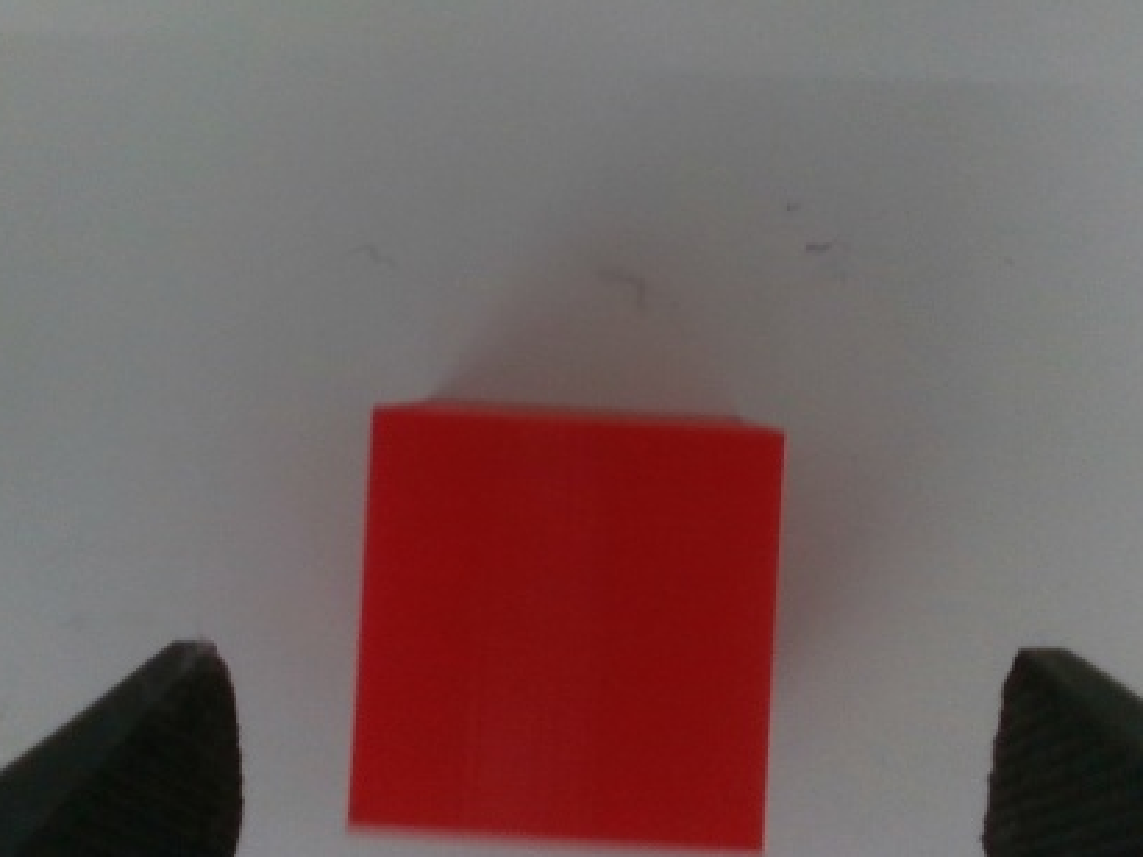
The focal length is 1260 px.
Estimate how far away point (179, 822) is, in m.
0.102
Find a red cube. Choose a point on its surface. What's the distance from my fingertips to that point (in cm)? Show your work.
Where the fingertips would meet: at (618, 733), depth ~ 11.9 cm
Red cube: at (568, 557), depth ~ 15.3 cm
Forward = object depth - fingertip depth = 15.3 - 11.9 = 3.4 cm
Right of the fingertips ~ -0.4 cm
Down from the fingertips ~ -1.2 cm
Distance = sqrt(forward**2 + right**2 + down**2) = sqrt(3.4**2 + (-0.4)**2 + (-1.2)**2) = 3.6 cm
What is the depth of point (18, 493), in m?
0.207
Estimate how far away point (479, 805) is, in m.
0.154
